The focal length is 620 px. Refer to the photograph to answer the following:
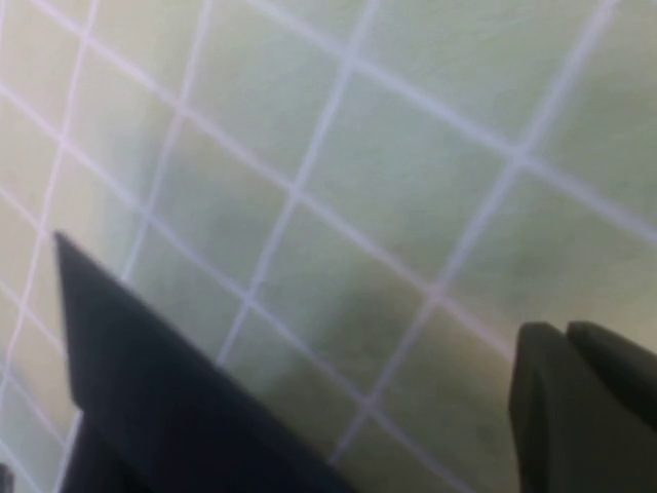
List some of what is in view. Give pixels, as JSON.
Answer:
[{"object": "case lid", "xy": [154, 390]}]

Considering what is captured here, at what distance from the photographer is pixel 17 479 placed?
0.908 ft

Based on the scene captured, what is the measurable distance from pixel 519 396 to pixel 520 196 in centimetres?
4.9

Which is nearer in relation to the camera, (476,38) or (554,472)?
(554,472)

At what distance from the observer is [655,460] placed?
0.251 ft

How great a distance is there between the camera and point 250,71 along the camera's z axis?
7.13 inches

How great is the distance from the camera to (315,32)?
0.17 meters

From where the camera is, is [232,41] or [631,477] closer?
[631,477]

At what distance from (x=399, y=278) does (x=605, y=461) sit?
0.291 ft

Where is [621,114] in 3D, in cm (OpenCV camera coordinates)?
(6.1, -3.0, 12.9)

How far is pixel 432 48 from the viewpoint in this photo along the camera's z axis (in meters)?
0.15

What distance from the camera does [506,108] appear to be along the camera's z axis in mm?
142

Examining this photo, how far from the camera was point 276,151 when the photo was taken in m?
0.18

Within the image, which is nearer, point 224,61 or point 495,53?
point 495,53

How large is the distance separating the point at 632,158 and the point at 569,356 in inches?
2.02

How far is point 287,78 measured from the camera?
0.572ft

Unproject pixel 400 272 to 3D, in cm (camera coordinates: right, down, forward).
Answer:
(1.9, 0.3, 16.1)

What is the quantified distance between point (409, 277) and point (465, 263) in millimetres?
16
